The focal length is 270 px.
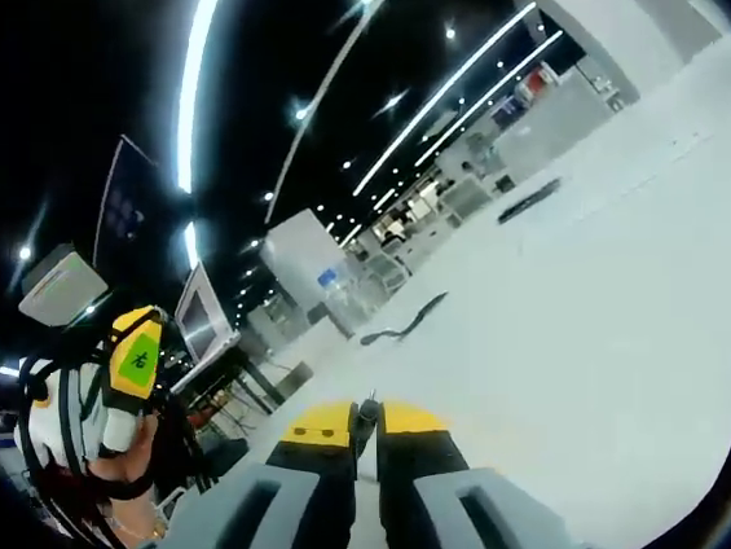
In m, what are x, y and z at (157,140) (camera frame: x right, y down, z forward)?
(-1.826, -1.145, 1.648)

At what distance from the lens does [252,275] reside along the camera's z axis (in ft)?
16.764

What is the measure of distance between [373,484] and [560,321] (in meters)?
0.154

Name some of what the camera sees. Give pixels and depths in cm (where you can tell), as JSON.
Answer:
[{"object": "desktop", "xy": [595, 294], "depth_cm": 12.5}, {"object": "black strap-like strip", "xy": [419, 316], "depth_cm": 37.3}, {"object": "coil", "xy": [48, 405]}]

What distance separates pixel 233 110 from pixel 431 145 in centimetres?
394.1

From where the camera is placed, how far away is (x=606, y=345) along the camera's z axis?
91 mm

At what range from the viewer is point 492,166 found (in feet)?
15.791

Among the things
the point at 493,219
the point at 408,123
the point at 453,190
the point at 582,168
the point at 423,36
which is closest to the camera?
the point at 582,168

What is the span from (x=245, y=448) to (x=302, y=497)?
1.471ft

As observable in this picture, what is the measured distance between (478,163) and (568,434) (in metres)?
5.798

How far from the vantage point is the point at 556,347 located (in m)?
0.123

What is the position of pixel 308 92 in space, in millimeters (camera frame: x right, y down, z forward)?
(-681, -2099, 2621)

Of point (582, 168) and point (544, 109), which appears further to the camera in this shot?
point (544, 109)

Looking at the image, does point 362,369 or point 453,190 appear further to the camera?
point 453,190

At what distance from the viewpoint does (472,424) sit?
4.97 inches

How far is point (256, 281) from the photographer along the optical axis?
5131 millimetres

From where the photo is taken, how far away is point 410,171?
499.9 cm

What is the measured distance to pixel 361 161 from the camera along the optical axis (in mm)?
4977
